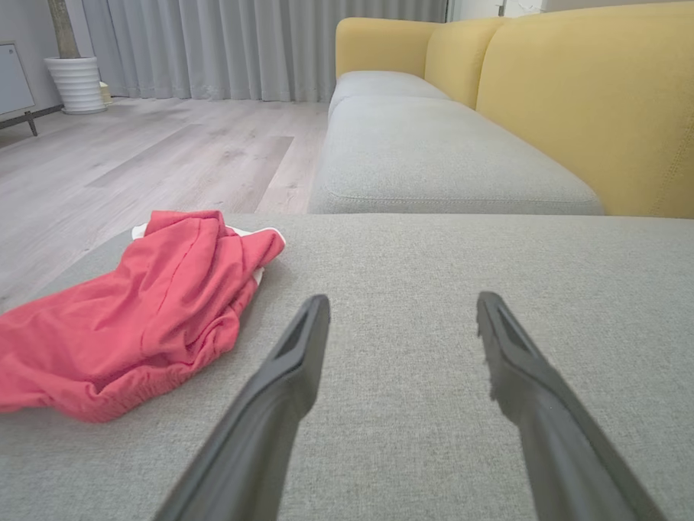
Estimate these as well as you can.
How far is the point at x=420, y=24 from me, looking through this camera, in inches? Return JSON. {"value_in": 101.3}
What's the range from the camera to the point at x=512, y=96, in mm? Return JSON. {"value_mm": 1178}
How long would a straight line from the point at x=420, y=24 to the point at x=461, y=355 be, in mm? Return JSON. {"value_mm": 2916}
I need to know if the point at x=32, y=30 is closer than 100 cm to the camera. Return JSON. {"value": false}
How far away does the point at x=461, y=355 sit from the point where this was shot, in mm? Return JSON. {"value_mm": 253}
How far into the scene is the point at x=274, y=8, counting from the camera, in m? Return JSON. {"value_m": 3.307}
